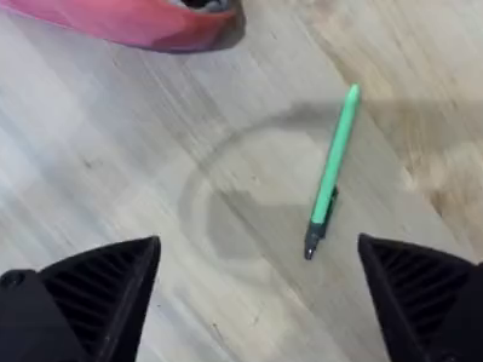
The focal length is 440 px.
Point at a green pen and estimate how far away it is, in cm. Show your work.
Location: (331, 170)
Edges: (308, 260), (357, 84)
Span in pixels = sqrt((357 - 308)^2 + (260 - 84)^2) = 183 px
True span ≈ 14.7 cm
Distance from the camera = focal length * true span / span in pixels = 440 * 14.7 / 183 = 35.3 cm
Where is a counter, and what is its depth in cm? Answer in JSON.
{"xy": [42, 144], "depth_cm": 37.9}
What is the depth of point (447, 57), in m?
0.333
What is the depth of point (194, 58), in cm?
35.0
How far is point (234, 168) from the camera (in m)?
0.368
